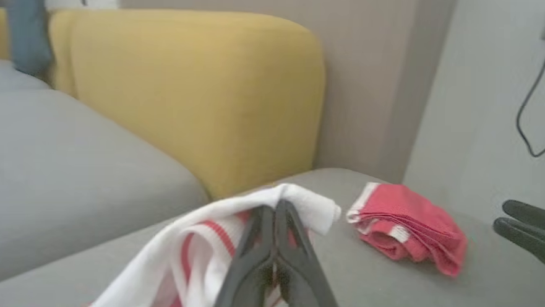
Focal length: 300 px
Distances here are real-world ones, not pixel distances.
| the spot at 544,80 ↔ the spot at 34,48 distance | 192 centimetres |
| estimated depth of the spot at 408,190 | 48 centimetres |
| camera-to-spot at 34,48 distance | 142 centimetres |
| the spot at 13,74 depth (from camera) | 149 centimetres |
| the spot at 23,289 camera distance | 30 centimetres |
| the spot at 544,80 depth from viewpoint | 70 centimetres |
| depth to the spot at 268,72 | 64 centimetres |
